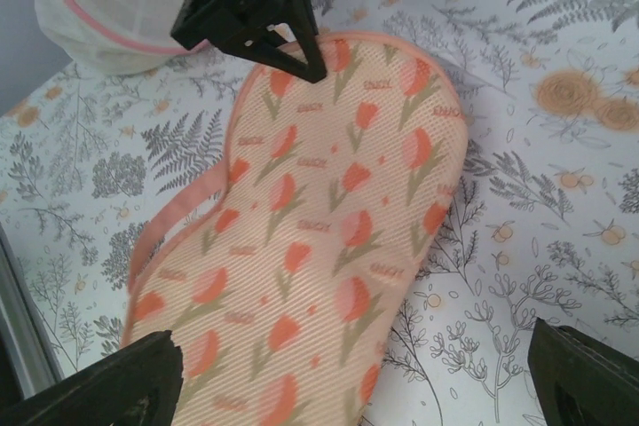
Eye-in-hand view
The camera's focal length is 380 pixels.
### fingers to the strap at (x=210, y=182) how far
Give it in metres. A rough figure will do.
0.27 m.

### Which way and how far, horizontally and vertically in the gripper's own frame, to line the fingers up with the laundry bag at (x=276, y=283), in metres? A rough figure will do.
0.06 m left, 0.08 m down.

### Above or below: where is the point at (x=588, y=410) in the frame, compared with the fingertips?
Below.

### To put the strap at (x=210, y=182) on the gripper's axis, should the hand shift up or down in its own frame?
Down.

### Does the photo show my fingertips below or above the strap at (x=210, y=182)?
Below.

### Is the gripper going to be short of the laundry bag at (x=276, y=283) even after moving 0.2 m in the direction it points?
No.

